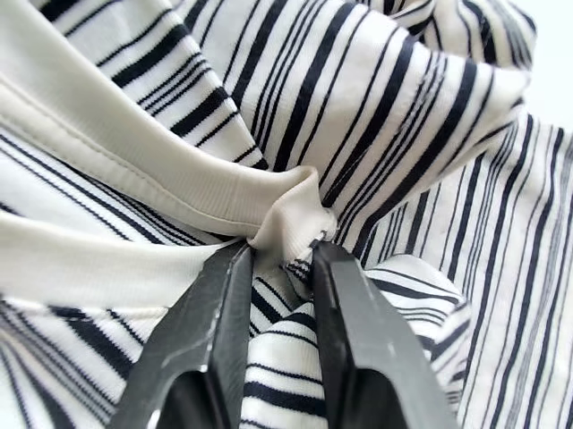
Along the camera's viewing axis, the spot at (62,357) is 2.6 inches out.
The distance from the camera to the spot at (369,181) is 3.6 inches.
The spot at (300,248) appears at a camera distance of 3.4 inches.
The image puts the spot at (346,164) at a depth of 3.4 inches.
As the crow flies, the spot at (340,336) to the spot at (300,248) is 1.3 inches.
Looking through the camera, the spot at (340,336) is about 2.3 inches away.
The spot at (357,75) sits 3.0 inches from the camera.
